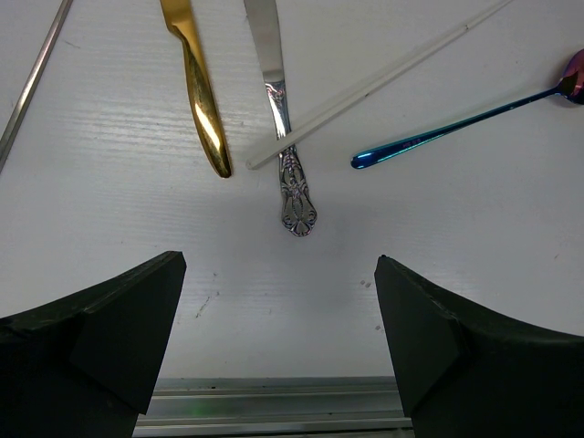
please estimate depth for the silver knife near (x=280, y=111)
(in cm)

25.2 centimetres

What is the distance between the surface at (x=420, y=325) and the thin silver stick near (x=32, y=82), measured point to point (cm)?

27.4 centimetres

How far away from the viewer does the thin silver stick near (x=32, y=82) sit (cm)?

23.3 centimetres

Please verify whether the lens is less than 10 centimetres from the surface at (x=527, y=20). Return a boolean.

False

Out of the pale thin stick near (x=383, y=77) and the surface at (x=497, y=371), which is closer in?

The surface at (x=497, y=371)

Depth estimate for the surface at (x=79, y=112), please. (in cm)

24.1 centimetres

